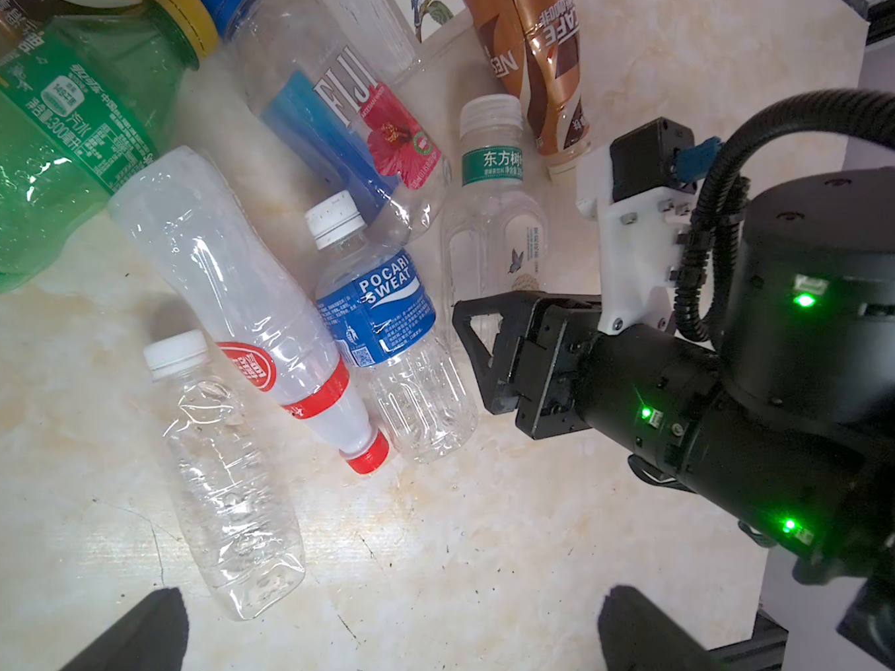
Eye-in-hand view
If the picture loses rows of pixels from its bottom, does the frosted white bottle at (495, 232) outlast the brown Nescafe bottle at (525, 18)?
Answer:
no
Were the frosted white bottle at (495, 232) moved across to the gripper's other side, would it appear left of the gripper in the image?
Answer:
yes
